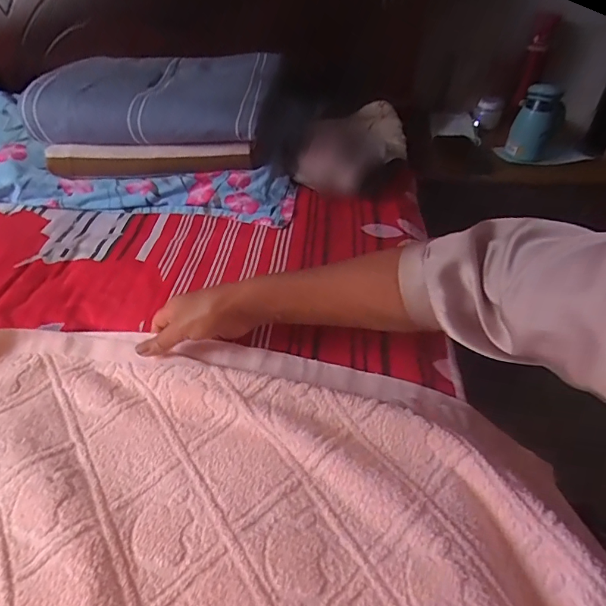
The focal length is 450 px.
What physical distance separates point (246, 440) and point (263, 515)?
0.070m

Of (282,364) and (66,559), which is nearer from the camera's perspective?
(66,559)

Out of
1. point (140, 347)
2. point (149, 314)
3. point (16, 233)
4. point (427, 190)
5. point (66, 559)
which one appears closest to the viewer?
point (66, 559)

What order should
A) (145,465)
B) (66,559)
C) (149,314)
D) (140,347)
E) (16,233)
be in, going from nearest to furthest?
(66,559)
(145,465)
(140,347)
(149,314)
(16,233)

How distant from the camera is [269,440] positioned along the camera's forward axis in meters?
0.407

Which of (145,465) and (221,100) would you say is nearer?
(145,465)

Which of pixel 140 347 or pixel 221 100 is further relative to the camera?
pixel 221 100

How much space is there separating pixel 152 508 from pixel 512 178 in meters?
0.977

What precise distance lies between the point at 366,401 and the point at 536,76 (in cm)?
160.4

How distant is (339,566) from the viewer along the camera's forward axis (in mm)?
336

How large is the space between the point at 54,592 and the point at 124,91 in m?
0.681

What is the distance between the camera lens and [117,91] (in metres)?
0.710

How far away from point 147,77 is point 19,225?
32.5cm

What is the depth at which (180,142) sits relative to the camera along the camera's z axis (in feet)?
2.300

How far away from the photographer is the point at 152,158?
0.734 meters

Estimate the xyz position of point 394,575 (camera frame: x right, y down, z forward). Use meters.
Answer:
(0.069, 0.203, 0.333)

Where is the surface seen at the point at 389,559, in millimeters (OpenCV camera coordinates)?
(66, 196, 342)

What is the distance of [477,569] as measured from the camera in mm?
340

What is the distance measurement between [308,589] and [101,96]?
28.67 inches

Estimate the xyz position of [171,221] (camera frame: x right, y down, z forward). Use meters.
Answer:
(-0.212, -0.132, 0.722)

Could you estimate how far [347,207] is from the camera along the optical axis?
0.735m

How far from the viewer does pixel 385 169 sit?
852mm

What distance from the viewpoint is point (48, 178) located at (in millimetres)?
741
